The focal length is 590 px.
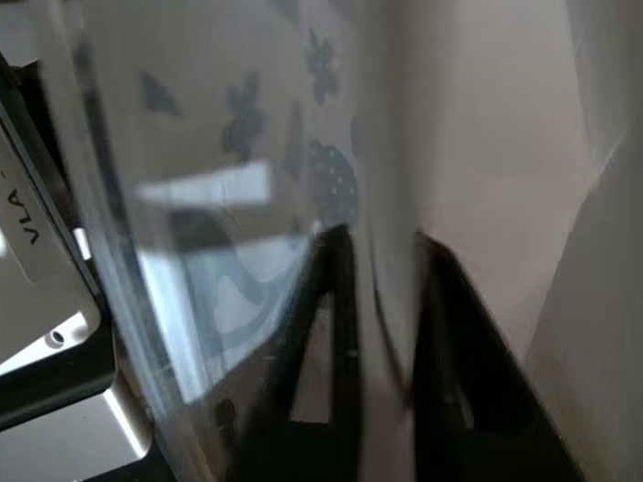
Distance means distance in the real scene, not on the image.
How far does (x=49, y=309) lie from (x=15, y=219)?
2.12 inches

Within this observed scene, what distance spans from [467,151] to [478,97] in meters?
0.020

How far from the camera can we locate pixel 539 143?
222 millimetres

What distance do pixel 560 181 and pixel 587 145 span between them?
0.62 inches

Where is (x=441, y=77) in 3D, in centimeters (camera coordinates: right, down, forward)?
(4.5, -6.1, 22.0)

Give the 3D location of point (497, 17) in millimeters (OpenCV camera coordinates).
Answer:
(63, -80, 212)

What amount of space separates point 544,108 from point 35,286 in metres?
0.271

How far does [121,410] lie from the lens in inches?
14.15

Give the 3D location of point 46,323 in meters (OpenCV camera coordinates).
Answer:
(-0.150, 0.045, 0.320)

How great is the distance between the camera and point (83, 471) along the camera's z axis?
1.202ft

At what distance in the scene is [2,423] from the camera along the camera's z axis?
1.194 ft

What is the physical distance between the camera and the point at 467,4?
212mm

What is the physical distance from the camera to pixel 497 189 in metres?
0.228

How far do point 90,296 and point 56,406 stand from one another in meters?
0.071

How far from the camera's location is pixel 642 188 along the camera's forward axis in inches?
8.68

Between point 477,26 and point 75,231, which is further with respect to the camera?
point 75,231

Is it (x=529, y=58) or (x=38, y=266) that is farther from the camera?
(x=38, y=266)

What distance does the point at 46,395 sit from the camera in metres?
0.363

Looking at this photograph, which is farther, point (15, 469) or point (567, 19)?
point (15, 469)

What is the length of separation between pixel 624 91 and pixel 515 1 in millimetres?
52

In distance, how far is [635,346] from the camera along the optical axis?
235 mm
